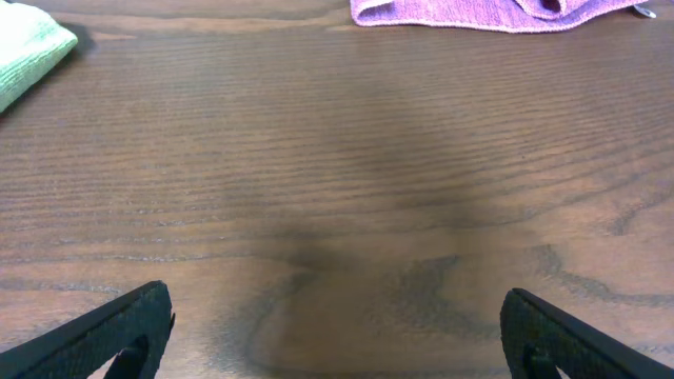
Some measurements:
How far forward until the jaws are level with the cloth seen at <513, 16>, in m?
0.233 m.
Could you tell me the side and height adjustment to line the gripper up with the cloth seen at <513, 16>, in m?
0.142 m right and 0.084 m up.
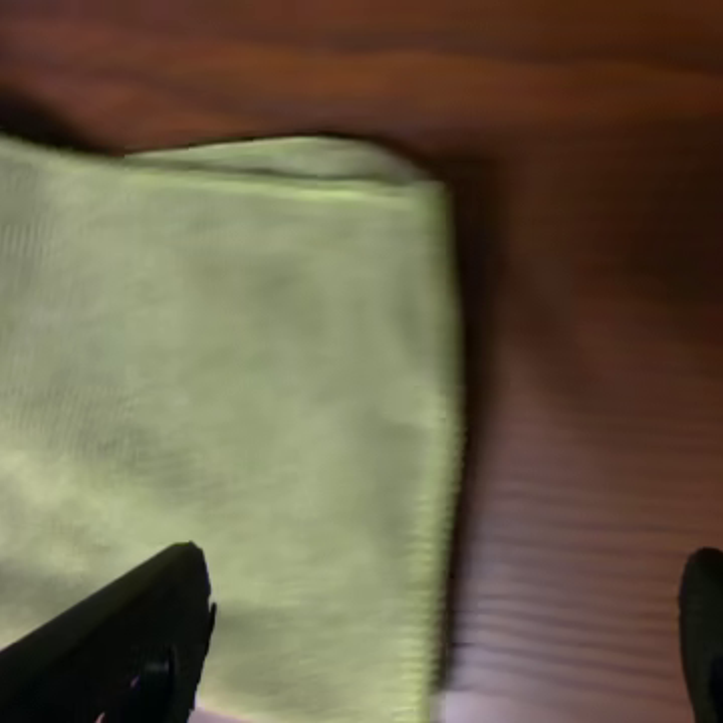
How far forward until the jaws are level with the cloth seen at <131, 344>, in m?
0.099 m.
